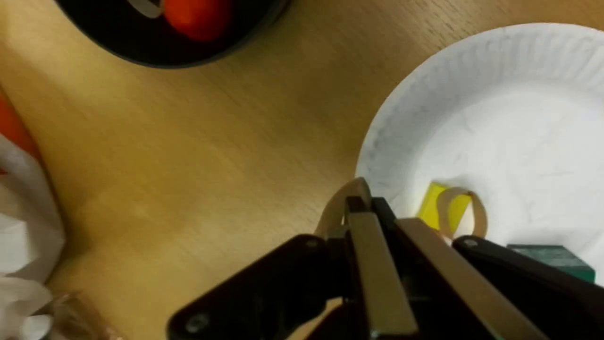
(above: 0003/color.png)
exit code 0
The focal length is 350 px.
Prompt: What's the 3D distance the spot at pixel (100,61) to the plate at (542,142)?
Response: About 34.7 cm apart.

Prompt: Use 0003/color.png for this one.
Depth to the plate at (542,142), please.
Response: Roughly 24.5 cm.

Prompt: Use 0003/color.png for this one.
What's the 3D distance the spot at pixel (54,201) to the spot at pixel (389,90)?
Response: The distance is about 31.1 cm.

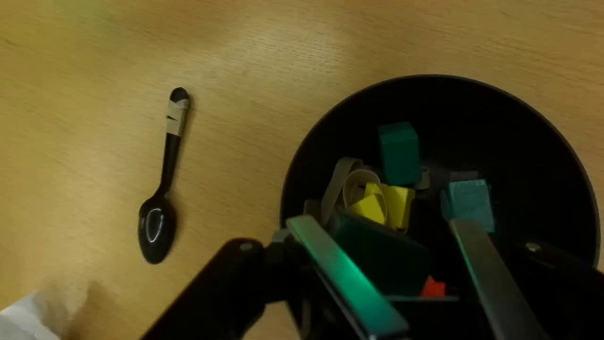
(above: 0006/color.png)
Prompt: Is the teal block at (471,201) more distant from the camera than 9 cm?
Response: Yes.

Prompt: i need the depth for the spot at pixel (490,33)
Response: About 27.6 cm from the camera.

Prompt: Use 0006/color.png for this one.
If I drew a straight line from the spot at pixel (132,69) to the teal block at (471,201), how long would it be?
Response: Roughly 32.5 cm.

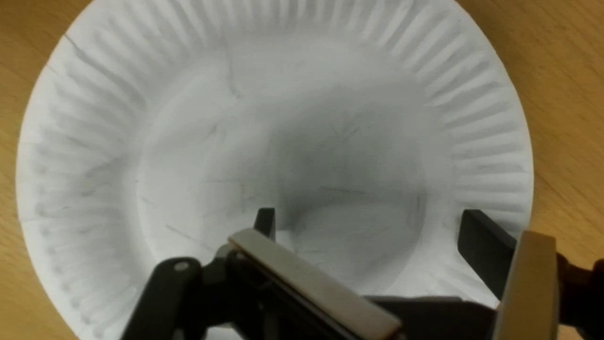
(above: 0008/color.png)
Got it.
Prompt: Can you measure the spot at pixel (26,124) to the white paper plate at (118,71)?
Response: Around 4.5 cm.

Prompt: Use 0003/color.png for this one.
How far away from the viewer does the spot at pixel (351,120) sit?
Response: Close to 26.6 cm.

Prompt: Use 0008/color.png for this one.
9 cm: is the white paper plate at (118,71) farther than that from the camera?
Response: Yes.

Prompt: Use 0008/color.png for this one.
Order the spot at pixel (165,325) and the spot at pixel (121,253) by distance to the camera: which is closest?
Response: The spot at pixel (165,325) is the nearer one.

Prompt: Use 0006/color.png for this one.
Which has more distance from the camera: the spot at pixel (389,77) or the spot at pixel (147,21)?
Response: The spot at pixel (147,21) is deeper.

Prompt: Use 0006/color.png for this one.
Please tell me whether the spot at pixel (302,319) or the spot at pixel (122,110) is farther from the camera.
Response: The spot at pixel (122,110) is the farther one.

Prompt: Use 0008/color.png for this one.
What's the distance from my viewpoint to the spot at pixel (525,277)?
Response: Depth: 9.5 cm.

